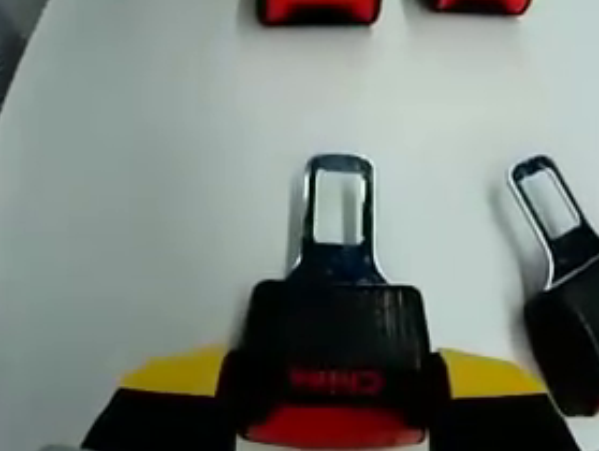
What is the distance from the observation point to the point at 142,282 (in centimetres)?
14.8

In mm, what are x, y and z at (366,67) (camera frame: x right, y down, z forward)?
(27, -64, 177)

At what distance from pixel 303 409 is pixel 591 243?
11.0 cm

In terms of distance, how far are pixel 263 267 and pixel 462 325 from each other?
69 mm

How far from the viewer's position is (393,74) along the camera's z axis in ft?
0.58

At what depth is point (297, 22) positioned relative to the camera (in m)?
0.18

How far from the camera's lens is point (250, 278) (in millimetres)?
149

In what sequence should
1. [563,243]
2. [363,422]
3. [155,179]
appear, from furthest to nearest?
[155,179] > [563,243] > [363,422]

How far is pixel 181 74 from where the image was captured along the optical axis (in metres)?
0.17

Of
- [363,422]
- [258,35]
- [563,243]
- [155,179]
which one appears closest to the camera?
[363,422]

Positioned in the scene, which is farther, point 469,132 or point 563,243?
point 469,132

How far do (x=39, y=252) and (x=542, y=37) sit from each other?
0.788 ft

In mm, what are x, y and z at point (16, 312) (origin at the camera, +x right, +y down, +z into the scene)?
(-102, 37, 141)

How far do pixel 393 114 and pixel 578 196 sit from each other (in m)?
0.08

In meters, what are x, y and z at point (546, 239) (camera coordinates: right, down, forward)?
(0.085, 0.008, 0.142)

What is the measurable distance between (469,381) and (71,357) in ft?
0.40

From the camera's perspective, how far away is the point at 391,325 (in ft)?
0.39

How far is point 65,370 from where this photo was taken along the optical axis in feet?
0.45

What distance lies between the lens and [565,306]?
124 millimetres

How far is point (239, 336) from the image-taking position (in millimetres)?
143

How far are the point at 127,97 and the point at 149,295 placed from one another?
8.1 centimetres

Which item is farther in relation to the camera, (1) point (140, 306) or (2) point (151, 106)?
(2) point (151, 106)

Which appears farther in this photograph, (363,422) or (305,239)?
(305,239)
